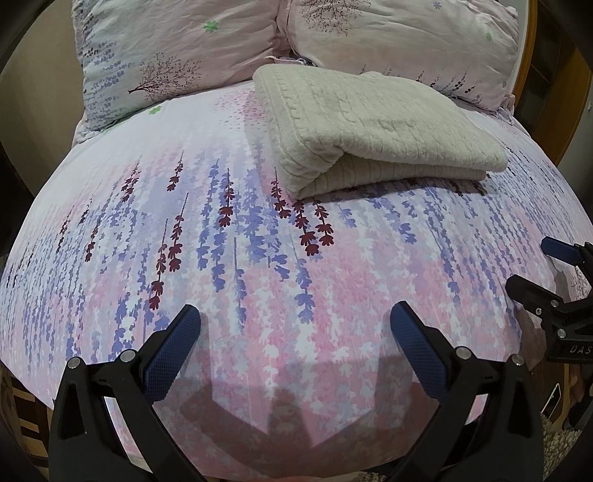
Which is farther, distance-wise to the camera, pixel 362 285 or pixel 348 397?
pixel 362 285

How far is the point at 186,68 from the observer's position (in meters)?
0.251

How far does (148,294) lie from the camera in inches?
4.47

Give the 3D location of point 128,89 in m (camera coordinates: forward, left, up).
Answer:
(0.245, 0.288, 0.261)

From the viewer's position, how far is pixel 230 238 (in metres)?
0.137

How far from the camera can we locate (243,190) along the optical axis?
16.1 centimetres

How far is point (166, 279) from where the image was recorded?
4.72 inches

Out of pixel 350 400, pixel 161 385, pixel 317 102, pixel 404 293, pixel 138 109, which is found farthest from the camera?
pixel 138 109

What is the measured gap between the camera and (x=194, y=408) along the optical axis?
80mm

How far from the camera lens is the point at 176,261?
4.98 inches

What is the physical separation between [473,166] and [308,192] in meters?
0.146

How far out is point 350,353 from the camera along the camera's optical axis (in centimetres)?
9.8

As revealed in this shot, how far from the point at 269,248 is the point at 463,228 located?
144 mm

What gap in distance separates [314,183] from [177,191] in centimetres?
10.9

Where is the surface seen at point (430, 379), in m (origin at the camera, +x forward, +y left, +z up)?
(0.061, -0.049, -0.050)

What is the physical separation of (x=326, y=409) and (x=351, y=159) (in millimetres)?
144

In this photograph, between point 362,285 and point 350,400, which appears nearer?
point 350,400

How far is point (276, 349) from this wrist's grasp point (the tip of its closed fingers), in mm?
36

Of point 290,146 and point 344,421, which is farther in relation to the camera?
point 290,146

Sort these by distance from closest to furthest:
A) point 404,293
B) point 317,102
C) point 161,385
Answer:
point 161,385
point 404,293
point 317,102

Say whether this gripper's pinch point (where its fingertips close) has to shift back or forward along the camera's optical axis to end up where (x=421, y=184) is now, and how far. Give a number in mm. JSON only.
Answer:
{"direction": "forward", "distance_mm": 29}

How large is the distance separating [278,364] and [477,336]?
0.378 feet

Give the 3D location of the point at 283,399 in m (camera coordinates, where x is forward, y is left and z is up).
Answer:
(0.086, 0.005, -0.072)

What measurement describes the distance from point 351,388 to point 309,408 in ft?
0.072

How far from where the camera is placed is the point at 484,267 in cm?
12.2

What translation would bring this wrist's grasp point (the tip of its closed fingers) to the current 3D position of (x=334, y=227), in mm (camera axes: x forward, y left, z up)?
(9, -24, 43)

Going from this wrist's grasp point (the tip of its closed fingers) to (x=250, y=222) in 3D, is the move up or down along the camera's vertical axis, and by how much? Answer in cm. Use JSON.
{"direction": "up", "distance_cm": 4.7}
